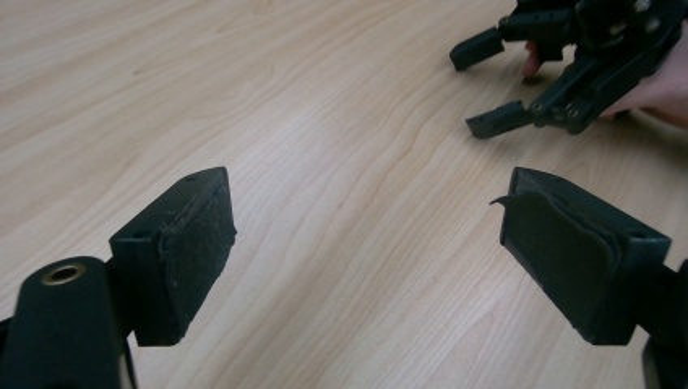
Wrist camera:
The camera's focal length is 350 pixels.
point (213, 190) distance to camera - 9.1 centimeters
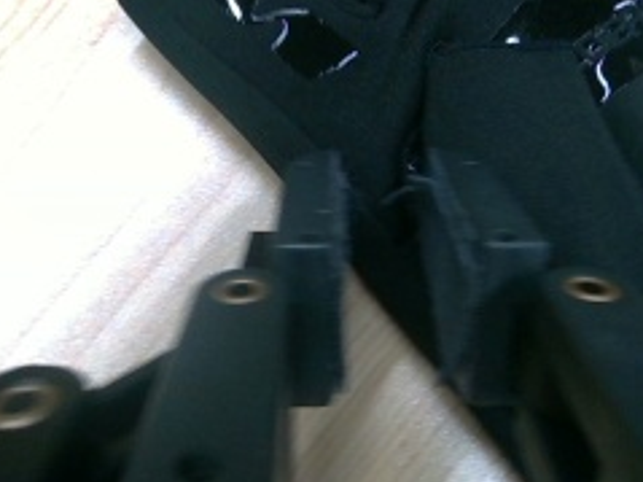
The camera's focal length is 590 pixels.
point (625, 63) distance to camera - 11.6 centimeters
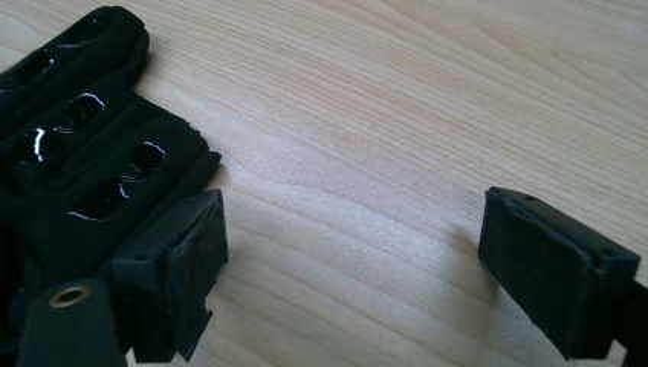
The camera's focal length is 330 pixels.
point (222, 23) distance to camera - 15.4 centimeters
